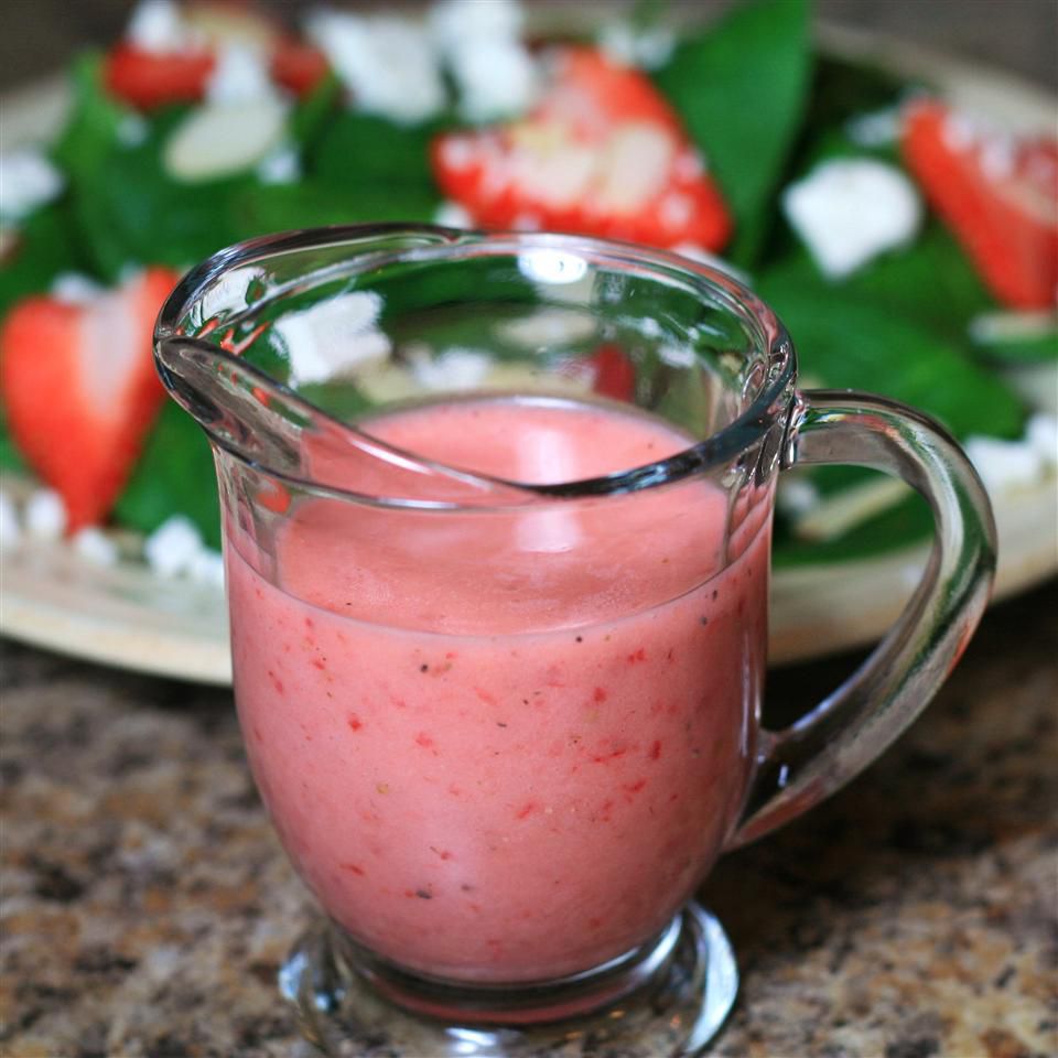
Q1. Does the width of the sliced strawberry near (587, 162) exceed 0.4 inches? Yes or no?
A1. Yes.

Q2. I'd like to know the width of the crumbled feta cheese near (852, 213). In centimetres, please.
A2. About 1.5 centimetres.

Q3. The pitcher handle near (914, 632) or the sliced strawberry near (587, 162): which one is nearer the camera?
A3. The pitcher handle.

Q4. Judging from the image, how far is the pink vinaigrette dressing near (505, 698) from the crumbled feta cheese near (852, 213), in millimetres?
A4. About 144 millimetres.

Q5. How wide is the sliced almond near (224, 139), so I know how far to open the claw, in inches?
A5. About 0.4 inches.

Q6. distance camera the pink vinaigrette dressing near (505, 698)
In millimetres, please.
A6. About 225 millimetres.

